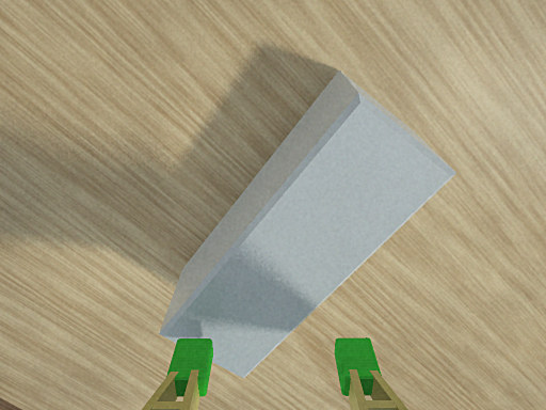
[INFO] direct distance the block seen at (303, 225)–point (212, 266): 3.0 centimetres
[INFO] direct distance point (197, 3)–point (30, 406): 20.3 centimetres
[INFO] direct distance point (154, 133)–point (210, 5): 4.4 centimetres
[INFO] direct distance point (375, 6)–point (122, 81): 8.0 centimetres
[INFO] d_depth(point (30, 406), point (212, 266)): 8.2 centimetres
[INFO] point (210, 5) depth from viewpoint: 11.7 centimetres
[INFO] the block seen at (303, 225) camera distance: 10.7 centimetres
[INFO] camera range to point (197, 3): 11.7 centimetres
